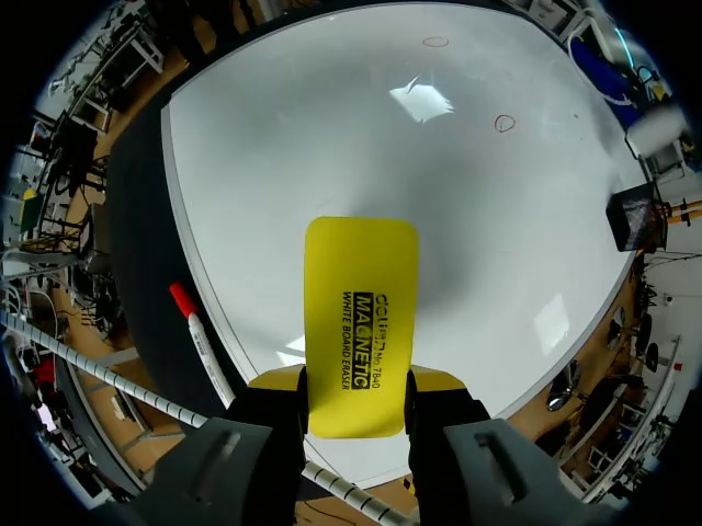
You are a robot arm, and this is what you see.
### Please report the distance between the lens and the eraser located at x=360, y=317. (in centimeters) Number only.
8.8

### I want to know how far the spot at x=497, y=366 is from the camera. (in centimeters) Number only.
17.1

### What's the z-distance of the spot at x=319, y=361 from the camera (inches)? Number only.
3.4

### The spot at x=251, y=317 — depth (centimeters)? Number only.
17.7

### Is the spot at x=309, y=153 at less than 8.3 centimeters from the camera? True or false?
False

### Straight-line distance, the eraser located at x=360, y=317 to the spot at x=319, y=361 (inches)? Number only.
1.0

